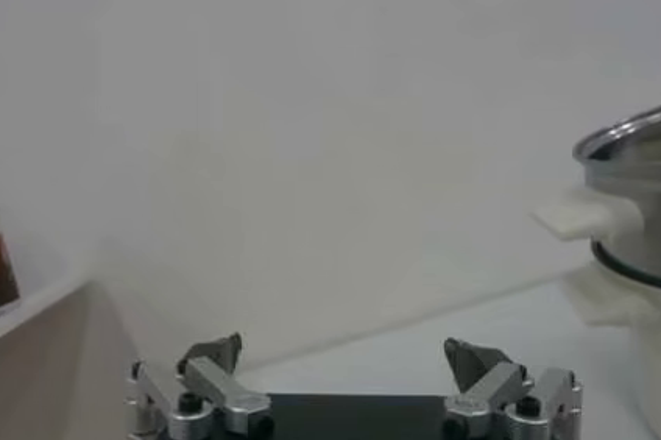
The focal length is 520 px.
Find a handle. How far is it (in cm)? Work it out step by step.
Position in the image: (608, 305)
Opposite edges: (592, 325), (621, 284)
Apparent span = √((621 - 592)² + (325 - 284)²) = 50 px
True span ≈ 3.2 cm
Depth = focal length · true span / apparent span = 520 · 3.2 / 50 = 33.3 cm
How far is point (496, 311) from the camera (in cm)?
63.1
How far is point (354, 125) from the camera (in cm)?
63.6
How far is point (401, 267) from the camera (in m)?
0.667
